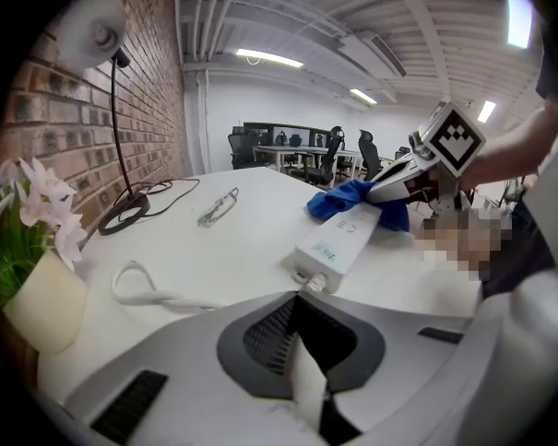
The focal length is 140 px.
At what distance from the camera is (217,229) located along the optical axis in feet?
0.693

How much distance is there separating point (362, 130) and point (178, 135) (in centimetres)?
262.2

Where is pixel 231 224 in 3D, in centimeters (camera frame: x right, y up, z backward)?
(-7.9, -0.2, -22.4)

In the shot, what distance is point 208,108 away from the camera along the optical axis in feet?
8.148

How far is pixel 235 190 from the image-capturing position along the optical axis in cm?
35.2

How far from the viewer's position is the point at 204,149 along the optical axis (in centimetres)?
284.8

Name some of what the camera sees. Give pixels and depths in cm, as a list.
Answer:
- cloth (338, 199): 20.0 cm

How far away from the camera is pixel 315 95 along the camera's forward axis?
10.419ft

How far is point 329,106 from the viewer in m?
3.480

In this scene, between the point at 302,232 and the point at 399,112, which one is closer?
the point at 302,232

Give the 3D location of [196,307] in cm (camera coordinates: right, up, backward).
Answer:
(-7.6, -7.6, -10.8)

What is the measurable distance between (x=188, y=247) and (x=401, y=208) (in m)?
0.335

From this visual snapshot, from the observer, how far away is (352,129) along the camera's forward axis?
4.022 meters

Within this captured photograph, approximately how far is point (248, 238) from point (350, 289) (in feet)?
0.467

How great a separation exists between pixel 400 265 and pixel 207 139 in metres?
3.828

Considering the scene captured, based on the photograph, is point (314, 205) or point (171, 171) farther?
point (171, 171)

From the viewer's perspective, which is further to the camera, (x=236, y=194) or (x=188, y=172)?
(x=188, y=172)

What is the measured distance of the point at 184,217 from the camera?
246mm
